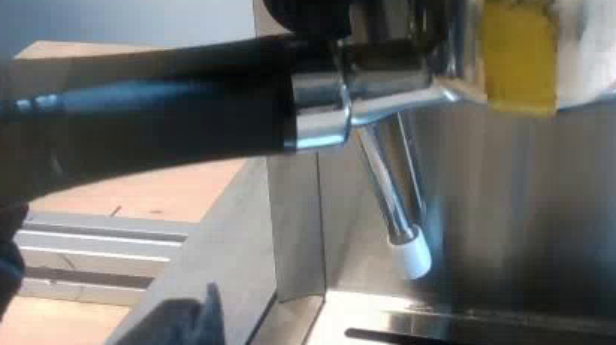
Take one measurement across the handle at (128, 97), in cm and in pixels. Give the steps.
Actual span ≈ 2.5 cm
Opposite edges: (119, 55), (144, 169)
Span in the image = √((144 - 119)² + (169 - 55)²) = 117 px
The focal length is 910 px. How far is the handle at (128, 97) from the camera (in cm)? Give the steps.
Depth = focal length × actual span / span in the image = 910 × 2.5 / 117 = 19.4 cm
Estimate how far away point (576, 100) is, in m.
0.20
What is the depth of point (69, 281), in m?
0.43
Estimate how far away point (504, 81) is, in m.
0.20
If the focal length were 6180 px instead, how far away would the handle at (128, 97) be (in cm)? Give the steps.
Depth = focal length × actual span / span in the image = 6180 × 2.5 / 117 = 132.1 cm
